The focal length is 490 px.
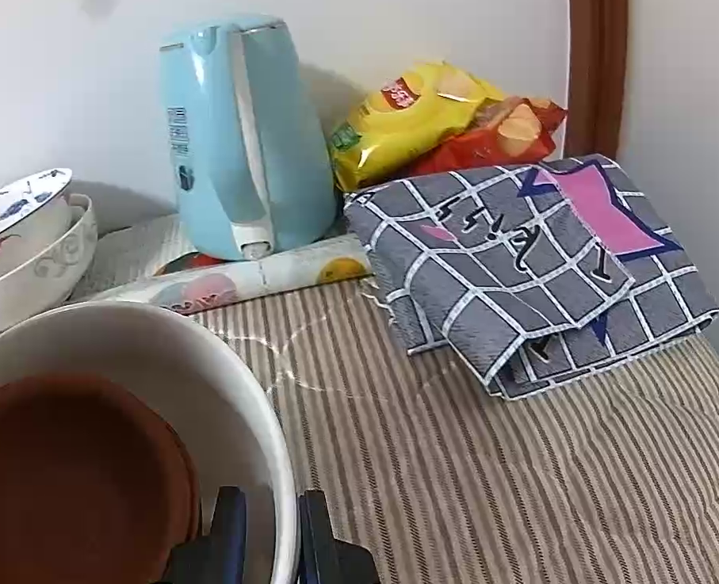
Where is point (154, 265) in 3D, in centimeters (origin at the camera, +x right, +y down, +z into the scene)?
(-19.6, -3.1, 44.3)

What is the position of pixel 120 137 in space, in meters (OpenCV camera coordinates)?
(-0.247, -0.177, 0.465)

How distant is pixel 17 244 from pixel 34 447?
1.020 feet

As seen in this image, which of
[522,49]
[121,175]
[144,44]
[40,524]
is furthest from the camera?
[522,49]

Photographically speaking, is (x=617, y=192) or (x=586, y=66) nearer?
(x=617, y=192)

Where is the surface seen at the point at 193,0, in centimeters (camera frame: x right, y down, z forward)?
(-14.7, -30.1, 40.7)

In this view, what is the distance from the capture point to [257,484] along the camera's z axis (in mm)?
106

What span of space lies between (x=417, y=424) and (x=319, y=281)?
147 mm

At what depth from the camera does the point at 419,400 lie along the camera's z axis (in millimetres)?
309

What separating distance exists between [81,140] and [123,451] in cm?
46.4

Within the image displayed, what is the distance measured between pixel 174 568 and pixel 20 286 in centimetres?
35.4

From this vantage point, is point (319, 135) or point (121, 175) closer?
point (319, 135)

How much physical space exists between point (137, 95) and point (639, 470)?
54.4 centimetres

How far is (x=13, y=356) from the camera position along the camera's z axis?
0.115 metres

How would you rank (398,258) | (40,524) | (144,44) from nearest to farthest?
(40,524) → (398,258) → (144,44)

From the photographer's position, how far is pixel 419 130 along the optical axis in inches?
17.18

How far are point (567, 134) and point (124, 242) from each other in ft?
1.881

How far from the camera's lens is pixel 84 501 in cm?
10.6

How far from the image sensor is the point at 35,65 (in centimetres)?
38.6

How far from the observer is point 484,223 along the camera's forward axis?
36.2cm

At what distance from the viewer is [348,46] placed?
48.2cm

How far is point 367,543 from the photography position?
23.4 centimetres

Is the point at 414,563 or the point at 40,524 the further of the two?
the point at 414,563
